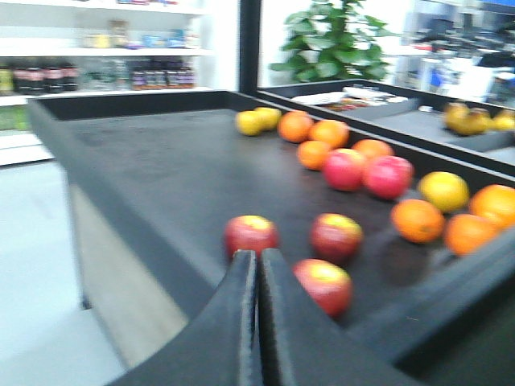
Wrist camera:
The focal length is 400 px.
Forward distance along the gripper's axis, fingertips to the apple at (x=324, y=281)? Use centimeters. 28.2 cm
By how much, and which way, is the apple at (x=324, y=281) off to the side of the gripper? Use centimeters. right: 8.2 cm
